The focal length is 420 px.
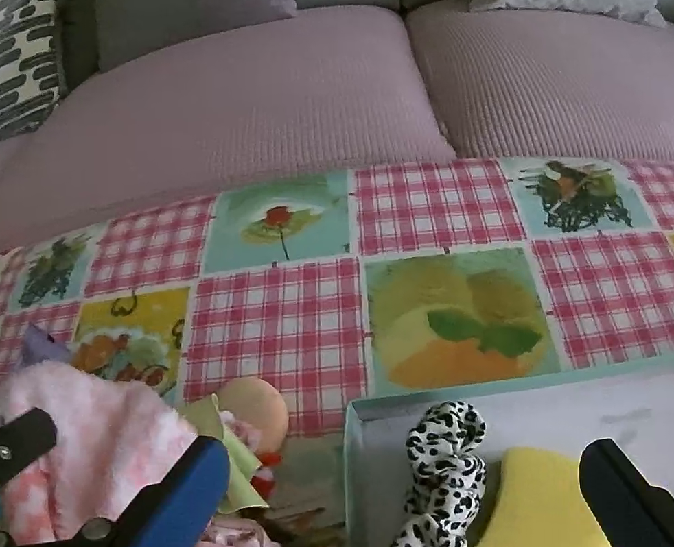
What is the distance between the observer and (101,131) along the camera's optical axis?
0.52 meters

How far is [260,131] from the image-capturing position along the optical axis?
0.43m

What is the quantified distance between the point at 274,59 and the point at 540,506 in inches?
23.45

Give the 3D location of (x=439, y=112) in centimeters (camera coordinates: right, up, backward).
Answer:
(11.5, 19.3, -46.3)

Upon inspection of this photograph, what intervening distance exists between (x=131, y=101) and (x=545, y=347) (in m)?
0.63

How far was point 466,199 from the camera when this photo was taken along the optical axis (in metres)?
0.31

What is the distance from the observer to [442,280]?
0.27 meters

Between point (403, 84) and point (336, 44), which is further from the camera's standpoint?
point (336, 44)

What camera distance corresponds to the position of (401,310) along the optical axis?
10.44 inches

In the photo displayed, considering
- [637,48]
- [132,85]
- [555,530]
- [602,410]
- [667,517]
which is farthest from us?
[132,85]

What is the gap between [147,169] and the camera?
1.406 ft

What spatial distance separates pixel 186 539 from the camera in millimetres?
79

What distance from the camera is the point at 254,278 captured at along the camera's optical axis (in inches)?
11.85

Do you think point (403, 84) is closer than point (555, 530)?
No

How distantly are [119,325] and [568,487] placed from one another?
12.48 inches

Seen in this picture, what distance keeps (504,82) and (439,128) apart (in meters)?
0.11

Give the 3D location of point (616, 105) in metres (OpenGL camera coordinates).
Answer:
(0.318, 0.211, -0.390)

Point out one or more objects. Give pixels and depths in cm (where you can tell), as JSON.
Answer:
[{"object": "yellow sponge", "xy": [530, 546], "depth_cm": 14.1}, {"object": "leopard-print scrunchie", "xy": [434, 491], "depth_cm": 15.7}, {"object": "shallow light tray", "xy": [355, 518], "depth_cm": 18.2}, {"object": "checked tablecloth", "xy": [283, 327], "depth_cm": 27.2}, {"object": "green cloth", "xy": [235, 463]}, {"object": "round peach puff", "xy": [255, 405], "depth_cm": 22.6}]
